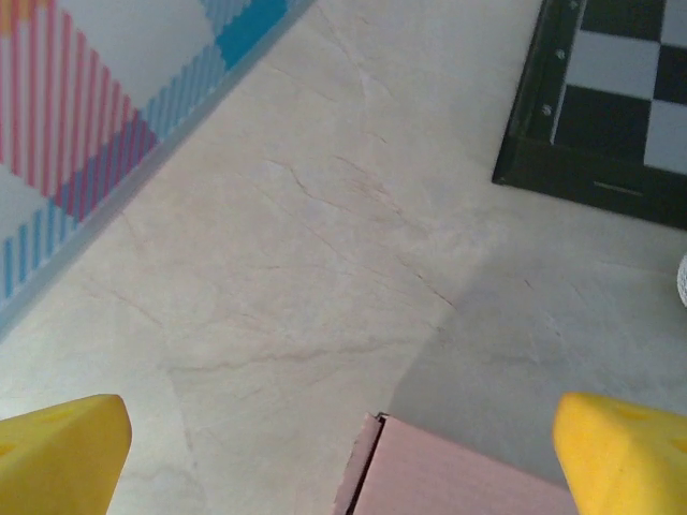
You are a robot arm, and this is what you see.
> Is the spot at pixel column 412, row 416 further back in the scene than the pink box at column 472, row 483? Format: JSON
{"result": true}
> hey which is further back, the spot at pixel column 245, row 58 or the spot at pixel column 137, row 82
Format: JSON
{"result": "spot at pixel column 245, row 58"}
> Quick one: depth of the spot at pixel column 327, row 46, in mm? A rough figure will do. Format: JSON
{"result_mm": 297}
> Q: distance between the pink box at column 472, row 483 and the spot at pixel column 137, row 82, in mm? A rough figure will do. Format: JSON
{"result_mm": 311}
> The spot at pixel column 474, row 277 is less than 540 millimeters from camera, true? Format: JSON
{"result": true}
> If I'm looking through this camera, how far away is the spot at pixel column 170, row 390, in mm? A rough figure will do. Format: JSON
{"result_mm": 209}
